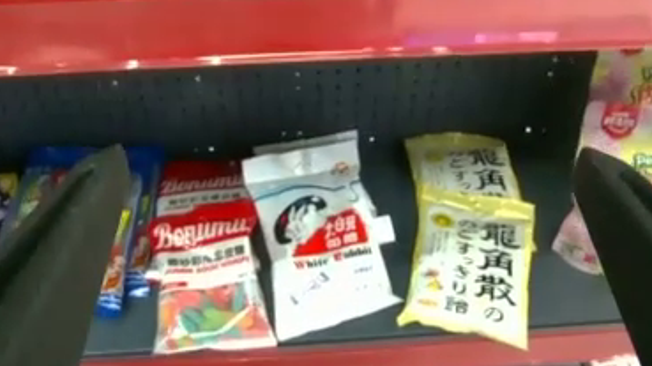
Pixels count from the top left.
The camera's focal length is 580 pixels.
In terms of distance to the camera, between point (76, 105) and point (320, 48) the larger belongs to point (76, 105).
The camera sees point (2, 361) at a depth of 0.07m.
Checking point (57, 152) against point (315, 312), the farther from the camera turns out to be point (57, 152).
